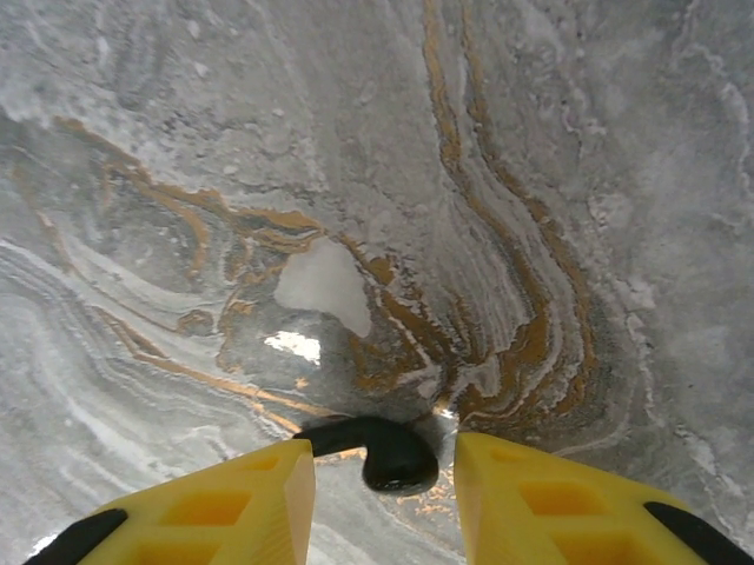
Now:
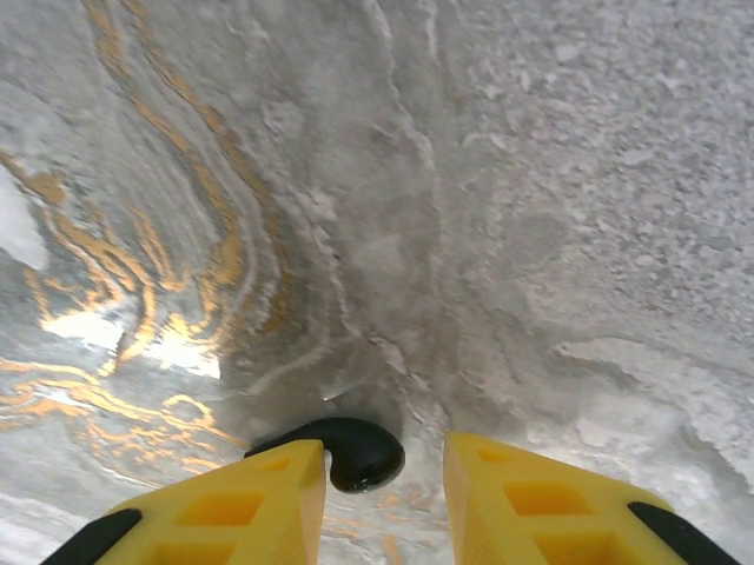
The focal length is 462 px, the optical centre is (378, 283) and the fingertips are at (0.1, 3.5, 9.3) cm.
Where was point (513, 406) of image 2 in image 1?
out of view
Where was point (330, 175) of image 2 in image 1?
[654, 264]
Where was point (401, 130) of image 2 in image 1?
[747, 218]
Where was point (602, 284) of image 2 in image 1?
out of view
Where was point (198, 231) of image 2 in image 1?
[508, 312]
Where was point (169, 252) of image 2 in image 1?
[477, 330]
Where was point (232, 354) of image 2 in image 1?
[523, 429]
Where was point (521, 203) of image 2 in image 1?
out of view
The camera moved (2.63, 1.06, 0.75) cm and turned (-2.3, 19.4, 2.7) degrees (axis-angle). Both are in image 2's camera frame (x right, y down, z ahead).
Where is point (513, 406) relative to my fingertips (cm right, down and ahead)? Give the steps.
In image 1: out of view, so can't triangulate
Depth by eye ≈ 9.9 cm
Right of the camera = (x − centre x) × depth ÷ focal length = (513 − 378) × 9.9 ÷ 462 = 2.9 cm
Down from the camera = (y − centre y) × depth ÷ focal length = (406 − 283) × 9.9 ÷ 462 = 2.6 cm
From the fingertips = (right, down, depth) − fingertips = (2.9, 2.6, 9.9) − (0.1, 3.5, 9.3) = (2.8, -0.9, 0.6) cm
Is that point where the fingertips would close? maybe
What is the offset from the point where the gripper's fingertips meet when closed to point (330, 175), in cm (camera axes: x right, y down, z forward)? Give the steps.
In image 1: (654, 264)
Lens distortion: small
Without the rotation = (654, 264) rotated by (2.3, -19.4, -2.7) degrees = (471, 241)
Disparity in x = 471 − 330 = 141 px
Pixels from centre = 471 − 378 = 93 px
Depth = (focal length × move right − pixels from centre × move ahead) ÷ disparity = (462 × 2.63 − 93 × 0.75) ÷ 141 = (1215.06 − 69.75) ÷ 141 = 1145.31 ÷ 141 = 8.1 cm
Right of the camera = (x − centre x) × depth ÷ focal length = (330 − 378) × 8.1 ÷ 462 = -0.8 cm
Down from the camera = (y − centre y) × depth ÷ focal length = (175 − 283) × 8.1 ÷ 462 = -1.9 cm
From the fingertips = (right, down, depth) − fingertips = (-0.8, -1.9, 8.1) − (0.1, 3.5, 9.3) = (-0.9, -5.4, -1.2) cm
Is that point where the fingertips would close? no
